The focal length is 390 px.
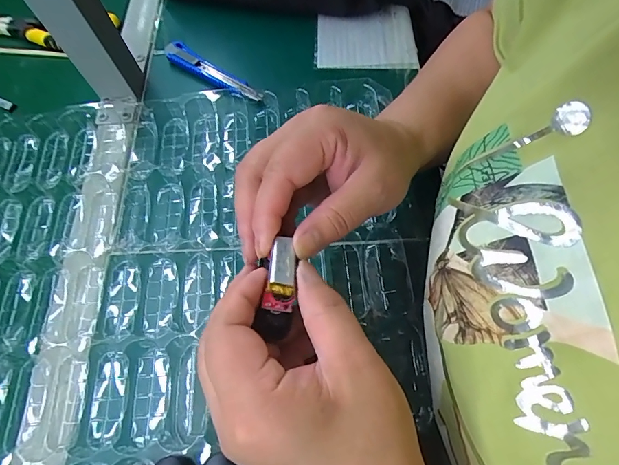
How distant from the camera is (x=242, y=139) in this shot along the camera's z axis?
0.388 meters

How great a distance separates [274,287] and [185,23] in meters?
0.432

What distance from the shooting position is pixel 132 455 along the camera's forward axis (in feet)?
0.905

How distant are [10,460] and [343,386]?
0.246 meters

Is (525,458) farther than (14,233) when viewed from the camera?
No

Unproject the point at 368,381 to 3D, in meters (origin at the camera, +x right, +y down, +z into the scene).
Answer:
(0.025, 0.063, 0.166)

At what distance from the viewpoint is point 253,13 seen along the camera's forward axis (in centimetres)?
45.5

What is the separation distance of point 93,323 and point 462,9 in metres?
0.737

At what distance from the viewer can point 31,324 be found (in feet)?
1.058

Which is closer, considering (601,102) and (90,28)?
(601,102)

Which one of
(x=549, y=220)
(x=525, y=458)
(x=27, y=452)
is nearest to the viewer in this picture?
(x=525, y=458)

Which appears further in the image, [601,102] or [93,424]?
[93,424]

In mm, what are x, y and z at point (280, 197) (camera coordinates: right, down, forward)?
(-15, -19, 208)

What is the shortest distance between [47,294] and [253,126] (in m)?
0.245

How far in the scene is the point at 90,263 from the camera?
0.337 metres

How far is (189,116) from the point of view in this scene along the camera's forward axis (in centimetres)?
39.6

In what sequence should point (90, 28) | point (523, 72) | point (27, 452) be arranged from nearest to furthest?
point (523, 72) < point (27, 452) < point (90, 28)

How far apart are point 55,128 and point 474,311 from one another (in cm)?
42.7

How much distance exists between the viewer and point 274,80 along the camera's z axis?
0.510 metres

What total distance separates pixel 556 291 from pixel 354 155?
0.394 feet

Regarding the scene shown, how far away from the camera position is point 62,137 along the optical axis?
0.405 m

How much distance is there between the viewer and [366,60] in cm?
42.2

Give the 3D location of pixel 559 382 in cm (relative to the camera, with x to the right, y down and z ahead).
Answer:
(11.1, 6.6, 17.2)
